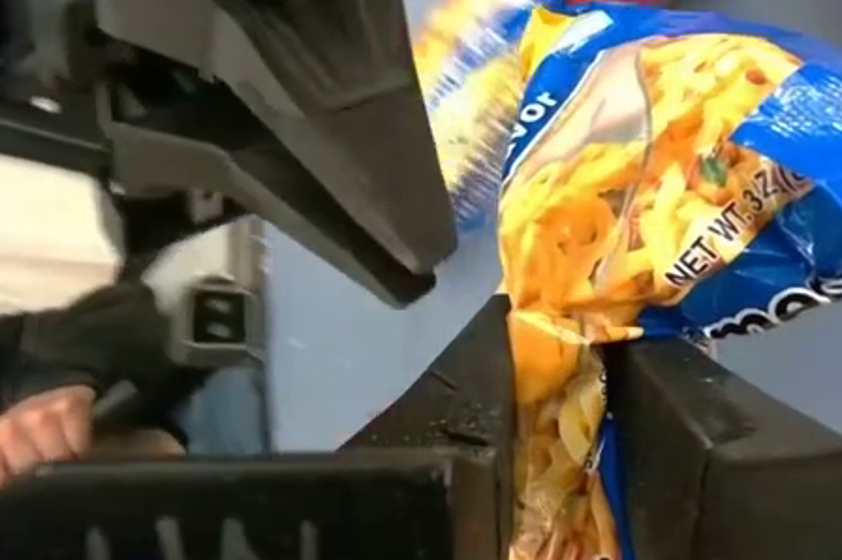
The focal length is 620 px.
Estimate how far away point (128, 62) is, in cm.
13.9
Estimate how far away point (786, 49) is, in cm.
9.3
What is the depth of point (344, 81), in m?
0.117
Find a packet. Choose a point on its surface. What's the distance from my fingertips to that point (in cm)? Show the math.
Where the fingertips would meet: pixel (571, 328), depth ≈ 10.9 cm
Packet: pixel (694, 205), depth ≈ 8.5 cm
Ahead = object depth - fingertip depth = 8.5 - 10.9 = -2.4 cm
Right of the fingertips ≈ 1.5 cm
Down from the fingertips ≈ -2.1 cm
Distance = √(ahead² + right² + down²) = √((-2.4)² + 1.5² + (-2.1)²) = 3.5 cm
